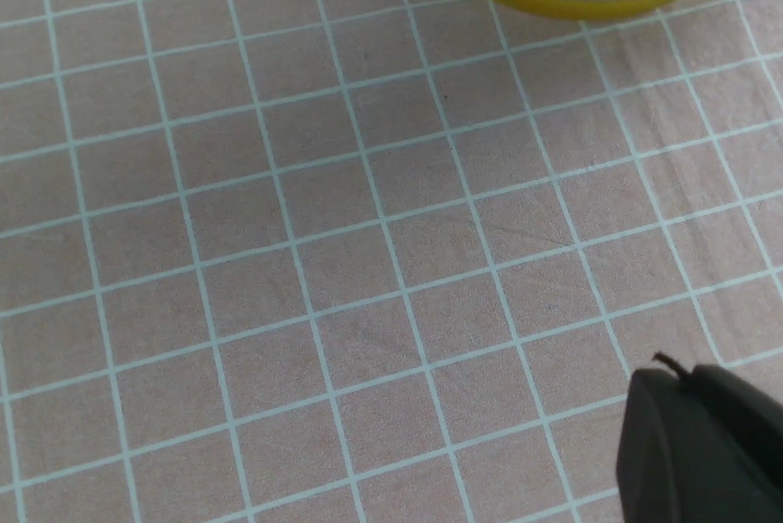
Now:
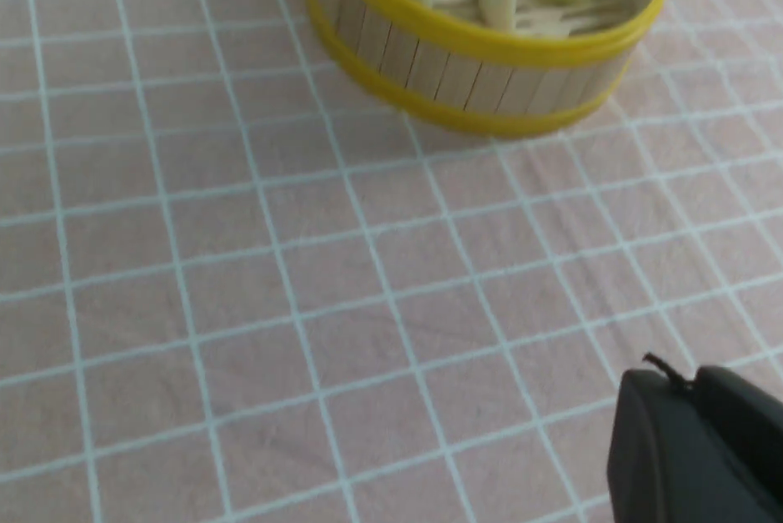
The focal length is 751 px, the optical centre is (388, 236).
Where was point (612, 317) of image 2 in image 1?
[691, 214]
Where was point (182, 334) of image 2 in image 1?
[283, 238]
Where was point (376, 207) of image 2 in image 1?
[459, 106]
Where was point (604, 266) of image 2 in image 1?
[689, 161]
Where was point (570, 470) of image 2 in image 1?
[631, 363]
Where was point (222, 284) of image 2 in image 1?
[316, 190]
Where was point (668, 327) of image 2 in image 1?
[748, 224]
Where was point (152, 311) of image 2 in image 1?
[256, 217]
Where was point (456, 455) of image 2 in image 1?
[526, 346]
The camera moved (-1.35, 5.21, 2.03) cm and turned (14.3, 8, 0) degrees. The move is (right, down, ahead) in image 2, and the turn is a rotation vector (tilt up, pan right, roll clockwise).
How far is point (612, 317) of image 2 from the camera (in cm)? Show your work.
Match in image 1: (691, 214)
Lens distortion: small
Without the rotation = (691, 214) rotated by (-14.3, -8, 0) degrees = (580, 401)
Shift in y = 401 - 317 = 84 px
Pixels from centre = 401 - 236 = 165 px
Depth = (focal length × move down - pixels from centre × move ahead) / shift = (751 × 5.21 - 165 × 2.03) / 84 = (3912.71 - 334.95) / 84 = 3577.76 / 84 = 42.6 cm
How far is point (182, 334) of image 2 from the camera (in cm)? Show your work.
Match in image 1: (283, 238)
Lens distortion: small
Without the rotation = (283, 238) rotated by (-14.3, -8, 0) degrees = (167, 433)
Shift in y = 433 - 334 = 99 px
Pixels from centre = 433 - 236 = 197 px
Depth = (focal length × move down - pixels from centre × move ahead) / shift = (751 × 5.21 - 197 × 2.03) / 99 = (3912.71 - 399.91) / 99 = 3512.8 / 99 = 35.5 cm
